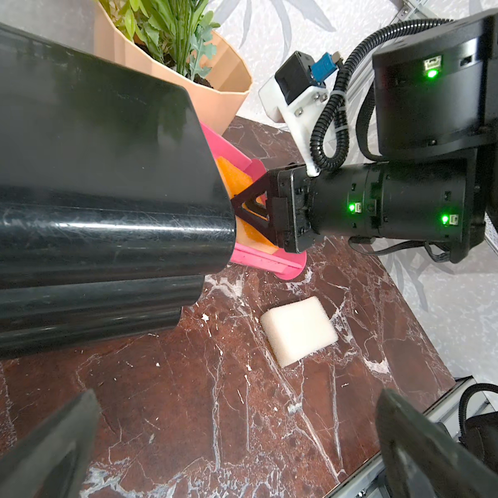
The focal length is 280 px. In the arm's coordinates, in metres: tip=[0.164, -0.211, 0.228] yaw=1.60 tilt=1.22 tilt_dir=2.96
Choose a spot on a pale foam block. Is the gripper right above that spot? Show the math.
Pale foam block: at (299, 330)
Going straight down, the gripper lands at: (105, 461)
Gap right in the picture ≈ 0.215 m
Gap up in the picture ≈ 0.147 m
Picture right, in the arm's axes = (cos(yaw), sin(yaw)) = (cos(1.60), sin(1.60)) = (-0.029, 1.000)
Picture up, in the arm's axes = (-sin(yaw), cos(yaw)) = (-1.000, -0.029)
Move = gap right × picture right + gap up × picture up = 0.215 × (-0.029, 1.000) + 0.147 × (-1.000, -0.029) = (-0.153, 0.211) m
Target = tip + move = (0.164, -0.211) + (-0.153, 0.211) = (0.011, 0.000) m
Distance to move = √((-0.153)² + 0.211²) = 0.261 m
Lined up (within 0.02 m)? 0.261 ≥ 0.02, so no
